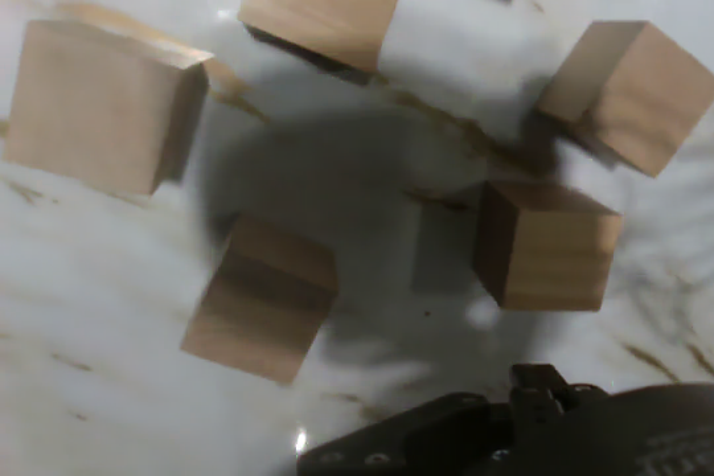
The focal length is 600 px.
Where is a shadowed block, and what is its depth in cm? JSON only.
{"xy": [548, 233], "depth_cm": 31.7}
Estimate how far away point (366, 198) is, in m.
0.348
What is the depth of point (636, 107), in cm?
30.0
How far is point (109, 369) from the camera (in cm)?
34.9
